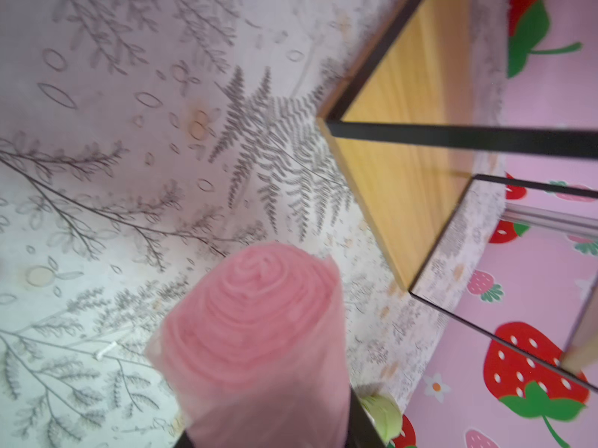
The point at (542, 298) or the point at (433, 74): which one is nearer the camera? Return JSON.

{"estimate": "point at (433, 74)"}

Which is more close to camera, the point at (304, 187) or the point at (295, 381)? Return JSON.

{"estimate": "point at (295, 381)"}

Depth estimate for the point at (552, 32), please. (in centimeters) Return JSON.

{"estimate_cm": 36}

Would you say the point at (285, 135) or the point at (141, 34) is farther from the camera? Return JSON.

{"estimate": "point at (285, 135)"}

